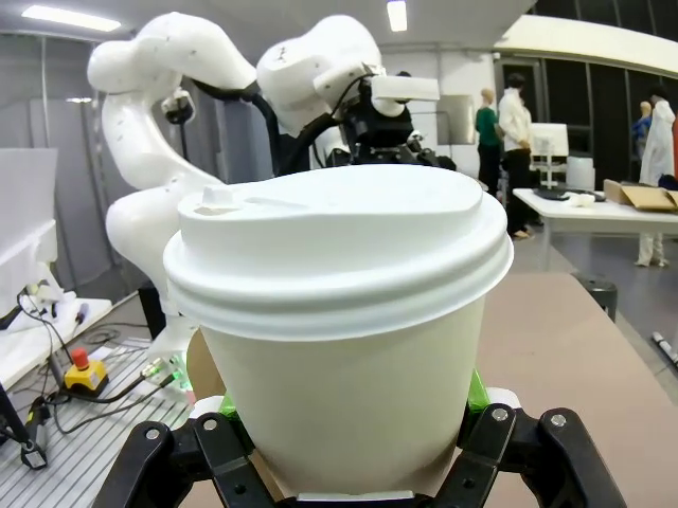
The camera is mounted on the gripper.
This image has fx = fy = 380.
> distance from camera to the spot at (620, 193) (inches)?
56.0
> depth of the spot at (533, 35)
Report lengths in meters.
4.789
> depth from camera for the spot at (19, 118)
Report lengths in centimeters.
207.1
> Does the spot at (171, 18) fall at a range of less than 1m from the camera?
yes
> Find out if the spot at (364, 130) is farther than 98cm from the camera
no
